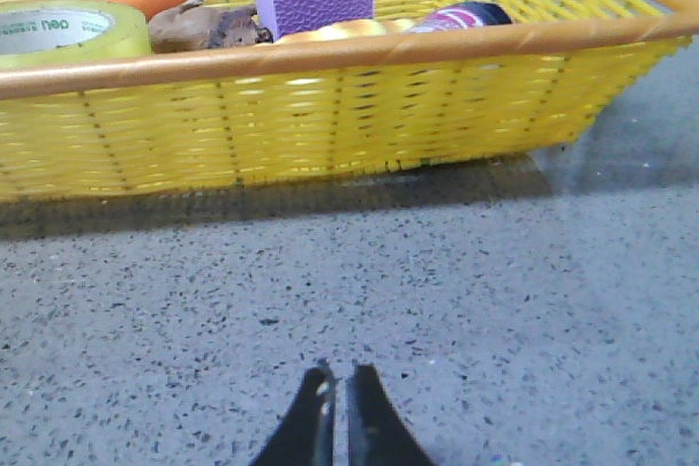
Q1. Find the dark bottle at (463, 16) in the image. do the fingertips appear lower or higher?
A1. lower

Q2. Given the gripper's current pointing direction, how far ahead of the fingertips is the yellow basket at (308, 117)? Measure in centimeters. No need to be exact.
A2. 12

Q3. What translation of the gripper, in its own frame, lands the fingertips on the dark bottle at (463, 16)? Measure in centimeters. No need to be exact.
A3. right 6, up 8, forward 19

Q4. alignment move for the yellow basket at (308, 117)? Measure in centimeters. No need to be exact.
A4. left 1, up 4

